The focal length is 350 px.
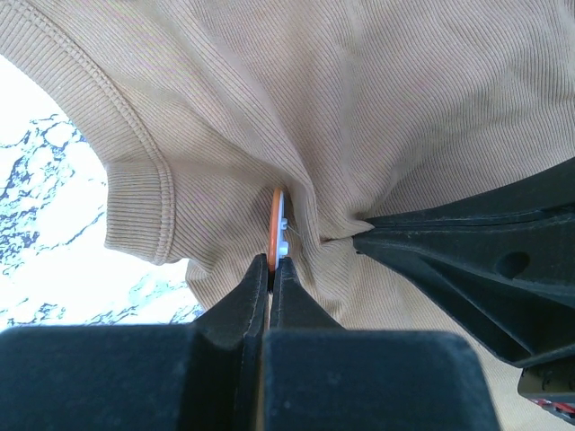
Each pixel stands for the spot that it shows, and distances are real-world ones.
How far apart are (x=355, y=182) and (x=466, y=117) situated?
0.211ft

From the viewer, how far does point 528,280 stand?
3.41 inches

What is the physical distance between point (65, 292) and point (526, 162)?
242mm

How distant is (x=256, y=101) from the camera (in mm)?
122

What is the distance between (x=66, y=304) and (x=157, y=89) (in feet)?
0.39

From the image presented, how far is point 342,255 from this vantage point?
0.527 feet

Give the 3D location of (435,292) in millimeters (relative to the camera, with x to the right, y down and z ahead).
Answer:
(61, 31, 148)

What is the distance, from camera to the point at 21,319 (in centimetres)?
17.7

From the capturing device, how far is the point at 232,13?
0.14m

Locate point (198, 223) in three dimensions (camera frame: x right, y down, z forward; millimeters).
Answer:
(-37, 1, 140)

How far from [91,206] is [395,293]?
0.16 m

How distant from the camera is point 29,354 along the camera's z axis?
0.03m

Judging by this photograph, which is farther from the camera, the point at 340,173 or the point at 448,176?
the point at 448,176

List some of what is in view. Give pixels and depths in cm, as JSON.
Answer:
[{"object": "small round brooch", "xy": [278, 218], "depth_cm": 12.9}]

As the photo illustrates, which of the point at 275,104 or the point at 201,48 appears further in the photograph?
the point at 275,104

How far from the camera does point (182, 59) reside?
0.440 feet

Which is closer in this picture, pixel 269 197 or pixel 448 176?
pixel 269 197

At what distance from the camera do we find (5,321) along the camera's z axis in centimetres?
17.7
